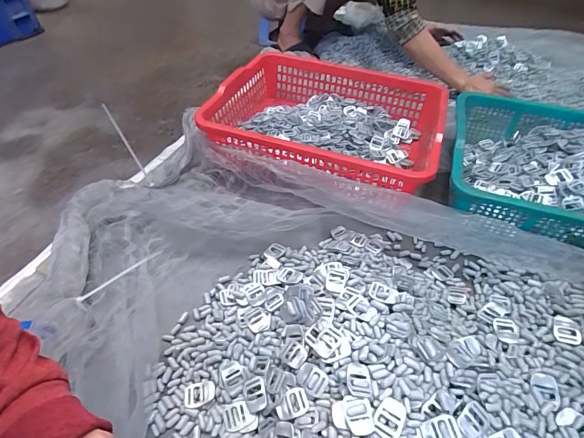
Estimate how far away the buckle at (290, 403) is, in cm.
41.2
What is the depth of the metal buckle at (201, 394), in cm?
45.3
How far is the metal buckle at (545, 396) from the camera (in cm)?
41.7
